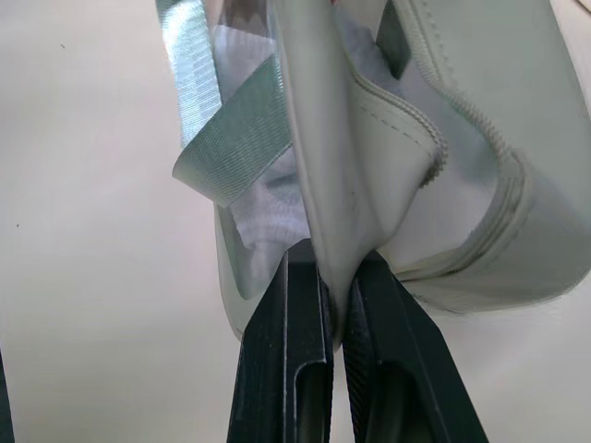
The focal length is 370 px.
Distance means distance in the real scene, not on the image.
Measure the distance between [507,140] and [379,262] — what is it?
45mm

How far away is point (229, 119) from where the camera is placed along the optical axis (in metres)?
0.10

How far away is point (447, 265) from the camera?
0.316 ft

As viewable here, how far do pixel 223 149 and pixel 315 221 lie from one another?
0.180 ft

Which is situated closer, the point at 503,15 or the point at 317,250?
the point at 317,250

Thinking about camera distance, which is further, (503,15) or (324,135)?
(503,15)

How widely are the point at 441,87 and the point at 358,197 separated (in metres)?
0.04

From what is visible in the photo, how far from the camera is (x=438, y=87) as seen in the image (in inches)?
3.56

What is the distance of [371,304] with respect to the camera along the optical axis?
6.4 centimetres

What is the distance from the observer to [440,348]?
62 mm

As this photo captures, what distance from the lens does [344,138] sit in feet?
0.23

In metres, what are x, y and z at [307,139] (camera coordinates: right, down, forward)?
(0.003, -0.015, 0.066)

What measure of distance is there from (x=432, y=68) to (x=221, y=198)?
79 millimetres

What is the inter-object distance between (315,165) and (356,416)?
0.05 meters

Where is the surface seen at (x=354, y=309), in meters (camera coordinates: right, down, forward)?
(0.012, 0.016, 0.068)

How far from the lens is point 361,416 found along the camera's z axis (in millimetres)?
68

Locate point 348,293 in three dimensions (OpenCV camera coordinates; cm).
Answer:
(1.1, 1.4, 7.1)

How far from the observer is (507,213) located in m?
0.08

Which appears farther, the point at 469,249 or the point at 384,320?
the point at 469,249

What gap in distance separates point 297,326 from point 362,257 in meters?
0.02

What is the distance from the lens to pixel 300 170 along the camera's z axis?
0.07m
